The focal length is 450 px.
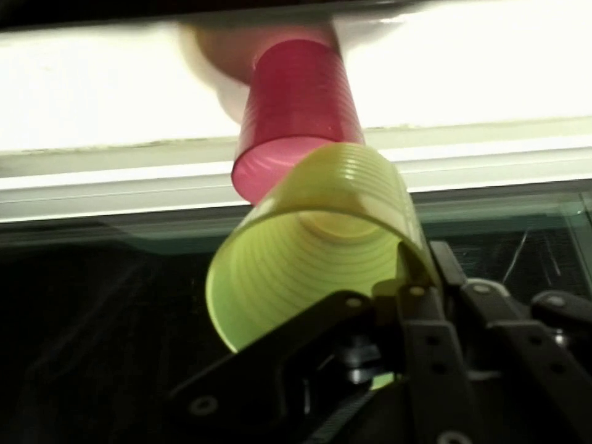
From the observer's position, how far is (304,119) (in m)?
0.23

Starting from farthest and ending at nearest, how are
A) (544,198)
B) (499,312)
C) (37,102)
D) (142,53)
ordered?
(544,198)
(37,102)
(142,53)
(499,312)

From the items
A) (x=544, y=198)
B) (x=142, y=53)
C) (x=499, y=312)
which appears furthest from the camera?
(x=544, y=198)

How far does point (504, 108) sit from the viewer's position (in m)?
0.32

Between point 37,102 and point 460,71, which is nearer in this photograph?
point 460,71

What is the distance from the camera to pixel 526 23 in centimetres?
26.0

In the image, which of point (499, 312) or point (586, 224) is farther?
point (586, 224)

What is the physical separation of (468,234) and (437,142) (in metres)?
0.08

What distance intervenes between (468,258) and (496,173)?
2.78 inches

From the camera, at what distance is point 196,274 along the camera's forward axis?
385 millimetres

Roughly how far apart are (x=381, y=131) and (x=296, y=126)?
0.415ft

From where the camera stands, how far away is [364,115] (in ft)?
1.06

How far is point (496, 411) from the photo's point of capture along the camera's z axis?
0.08 meters

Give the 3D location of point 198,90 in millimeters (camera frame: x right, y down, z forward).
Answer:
(-64, -87, 308)

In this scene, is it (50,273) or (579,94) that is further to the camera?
(50,273)

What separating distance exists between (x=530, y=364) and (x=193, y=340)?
312mm

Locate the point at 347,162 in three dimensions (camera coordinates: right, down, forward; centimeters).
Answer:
(2.0, -2.3, 17.4)

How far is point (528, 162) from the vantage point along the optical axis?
0.33m

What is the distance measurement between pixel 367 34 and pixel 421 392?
24.0cm

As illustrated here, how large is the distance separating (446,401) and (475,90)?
27.7 cm

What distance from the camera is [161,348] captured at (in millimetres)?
362

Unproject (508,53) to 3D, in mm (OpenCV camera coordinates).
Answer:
(135, -107, 278)

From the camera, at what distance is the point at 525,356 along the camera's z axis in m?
0.09
